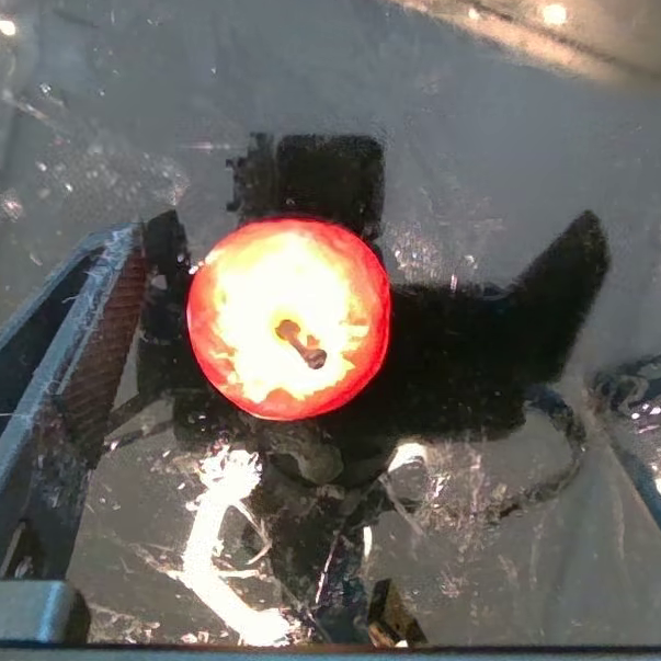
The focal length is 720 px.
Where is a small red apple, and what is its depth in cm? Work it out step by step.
Position in the image: (289, 289)
Edges: (187, 319), (388, 319)
Size in pixels = 388 - 187 = 201 px
True size ~ 3.2 cm
Distance from the camera = focal length * true size / size in pixels = 720 * 3.2 / 201 = 11.5 cm
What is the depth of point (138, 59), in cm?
13.5
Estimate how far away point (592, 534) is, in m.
0.150
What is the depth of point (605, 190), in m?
0.143
